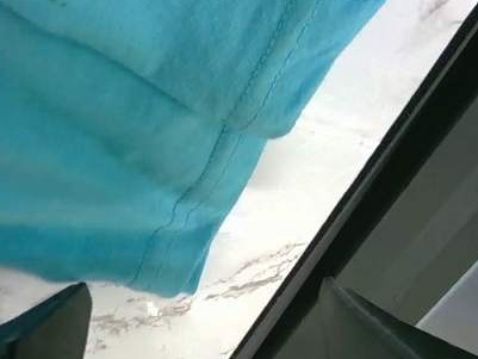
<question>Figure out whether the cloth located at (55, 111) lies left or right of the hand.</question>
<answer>left</answer>
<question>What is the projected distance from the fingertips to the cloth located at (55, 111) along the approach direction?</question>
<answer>0.4 inches</answer>
